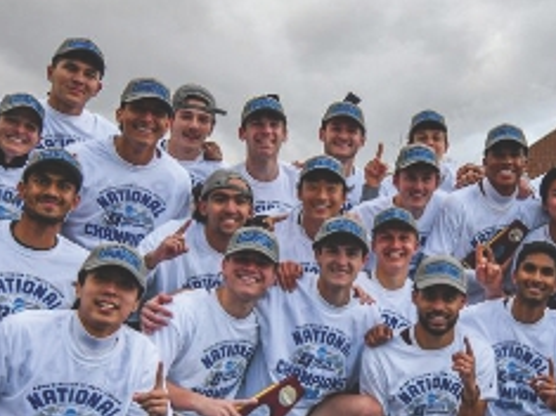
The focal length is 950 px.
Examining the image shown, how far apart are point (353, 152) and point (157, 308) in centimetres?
251

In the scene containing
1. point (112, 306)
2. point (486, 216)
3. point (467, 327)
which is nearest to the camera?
point (112, 306)

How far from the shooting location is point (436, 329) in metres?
4.83

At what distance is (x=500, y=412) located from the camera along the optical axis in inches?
197

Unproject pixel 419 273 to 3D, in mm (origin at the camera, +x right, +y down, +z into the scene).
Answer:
(719, 328, 4808)

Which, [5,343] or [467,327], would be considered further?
[467,327]

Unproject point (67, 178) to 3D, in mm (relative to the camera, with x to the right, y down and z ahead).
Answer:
(-984, -128, 4915)

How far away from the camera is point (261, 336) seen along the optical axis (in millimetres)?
5197

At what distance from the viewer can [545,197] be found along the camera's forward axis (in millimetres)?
5944

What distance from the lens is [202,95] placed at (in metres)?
6.56

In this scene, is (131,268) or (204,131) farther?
(204,131)

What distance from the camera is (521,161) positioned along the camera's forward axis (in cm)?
626

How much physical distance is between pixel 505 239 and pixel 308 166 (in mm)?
1419

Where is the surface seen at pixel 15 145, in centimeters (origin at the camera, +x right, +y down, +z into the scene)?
(-138, -32, 560)

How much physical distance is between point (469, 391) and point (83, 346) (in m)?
1.81

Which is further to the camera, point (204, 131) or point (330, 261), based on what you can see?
point (204, 131)

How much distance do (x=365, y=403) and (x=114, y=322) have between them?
134cm

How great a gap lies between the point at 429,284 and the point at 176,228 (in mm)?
1570

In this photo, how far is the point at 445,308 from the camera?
4.73 m

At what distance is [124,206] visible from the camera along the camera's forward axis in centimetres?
581

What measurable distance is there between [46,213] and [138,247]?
833mm

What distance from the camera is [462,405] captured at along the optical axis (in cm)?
469

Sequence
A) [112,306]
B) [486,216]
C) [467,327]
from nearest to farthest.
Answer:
1. [112,306]
2. [467,327]
3. [486,216]
